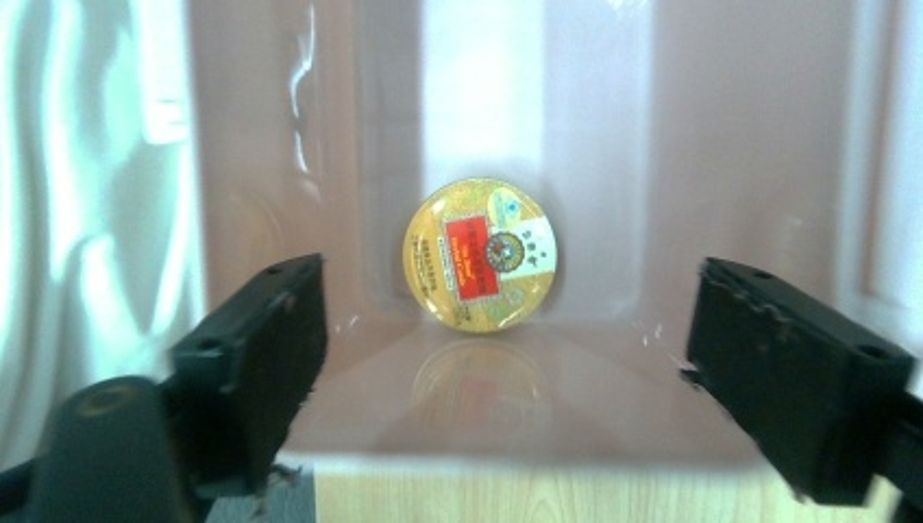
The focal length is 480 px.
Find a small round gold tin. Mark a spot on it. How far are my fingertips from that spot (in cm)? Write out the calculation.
Where the fingertips would meet: pixel (498, 288), depth ≈ 11.2 cm
Small round gold tin: pixel (482, 253), depth ≈ 21.0 cm
Forward = object depth - fingertip depth = 21.0 - 11.2 = 9.8 cm
Right of the fingertips ≈ 0.1 cm
Down from the fingertips ≈ -1.0 cm
Straight-line distance = √(forward² + right² + down²) = √(9.8² + 0.1² + (-1.0)²) = 9.9 cm
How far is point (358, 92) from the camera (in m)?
0.23
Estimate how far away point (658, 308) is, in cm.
23.7
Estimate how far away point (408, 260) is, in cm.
21.3
